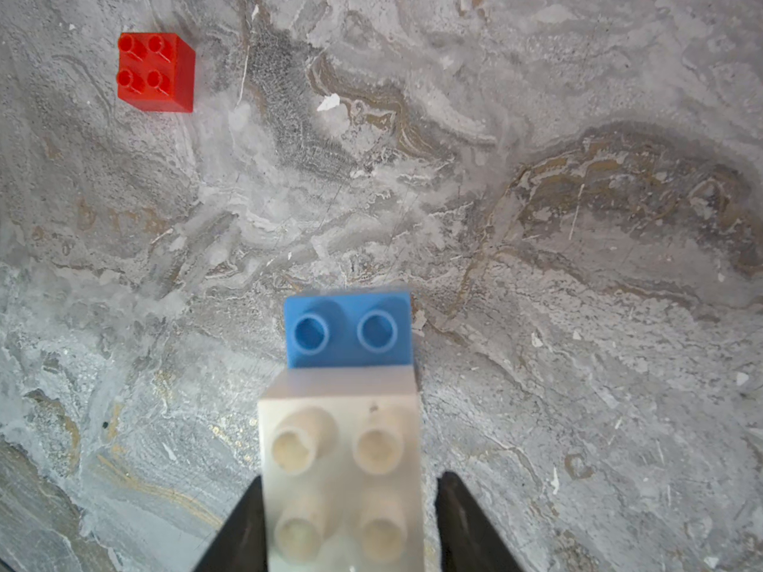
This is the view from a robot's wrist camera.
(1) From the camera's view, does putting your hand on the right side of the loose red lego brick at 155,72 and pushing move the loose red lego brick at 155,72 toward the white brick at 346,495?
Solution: no
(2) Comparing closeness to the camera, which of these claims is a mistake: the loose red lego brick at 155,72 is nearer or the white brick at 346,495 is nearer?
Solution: the loose red lego brick is nearer
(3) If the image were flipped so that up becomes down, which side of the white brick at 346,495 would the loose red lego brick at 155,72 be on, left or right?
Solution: left
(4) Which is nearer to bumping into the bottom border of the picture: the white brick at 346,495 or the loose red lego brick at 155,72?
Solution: the white brick
